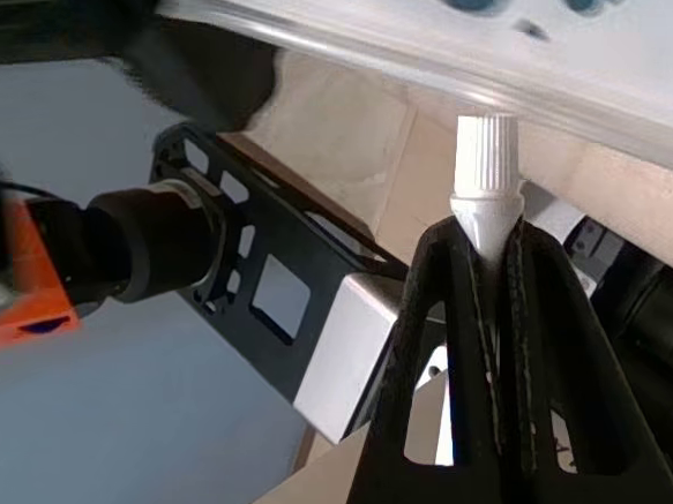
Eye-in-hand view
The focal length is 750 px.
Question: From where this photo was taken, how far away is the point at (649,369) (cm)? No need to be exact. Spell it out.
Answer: Eighty-three centimetres.

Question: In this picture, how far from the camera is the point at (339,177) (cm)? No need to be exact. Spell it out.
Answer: One hundred fifty-four centimetres.

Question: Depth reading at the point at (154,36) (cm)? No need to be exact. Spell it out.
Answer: Seventeen centimetres.

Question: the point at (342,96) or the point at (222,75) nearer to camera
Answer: The point at (222,75).

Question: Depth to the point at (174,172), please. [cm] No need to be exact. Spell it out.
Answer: Sixty-four centimetres.

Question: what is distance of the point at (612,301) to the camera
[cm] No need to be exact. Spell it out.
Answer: Eighty-seven centimetres.

